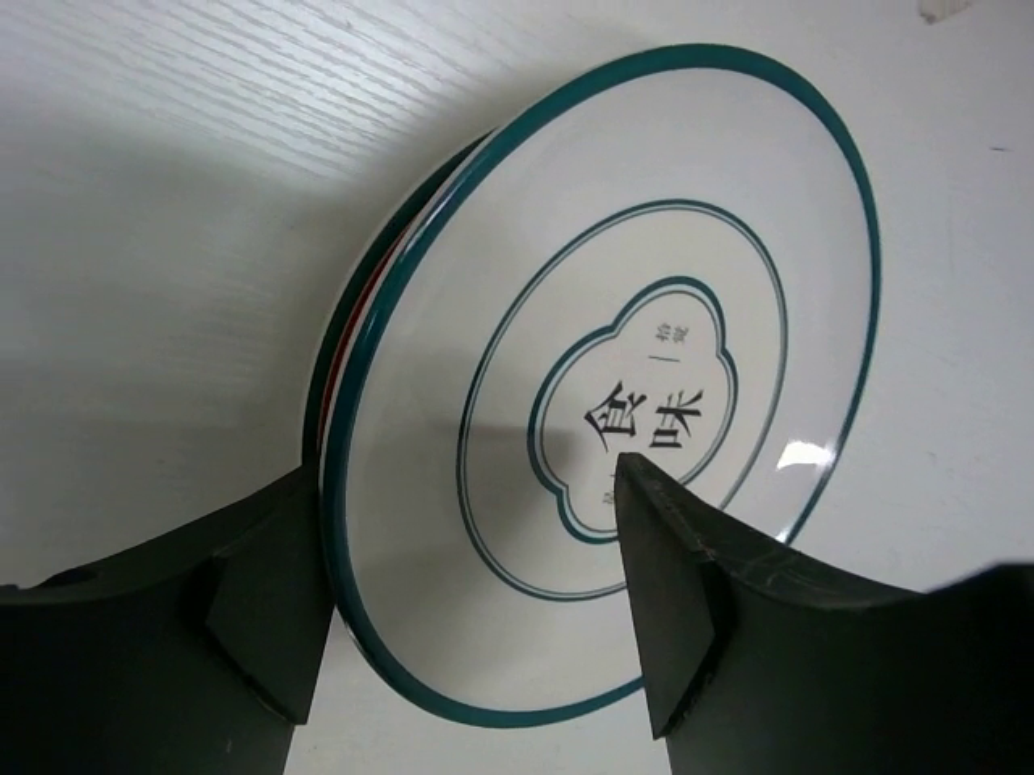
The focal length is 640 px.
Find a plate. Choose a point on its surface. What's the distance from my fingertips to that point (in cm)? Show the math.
Where the fingertips would meet: at (481, 465), depth ~ 14.9 cm
Plate: at (643, 273), depth ~ 15.6 cm
Ahead = object depth - fingertip depth = 15.6 - 14.9 = 0.7 cm
Right of the fingertips ~ 3.9 cm
Down from the fingertips ~ -4.6 cm
Distance = sqrt(ahead**2 + right**2 + down**2) = sqrt(0.7**2 + 3.9**2 + (-4.6)**2) = 6.1 cm
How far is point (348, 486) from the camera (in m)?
0.127
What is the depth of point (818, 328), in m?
0.195
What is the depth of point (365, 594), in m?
0.139
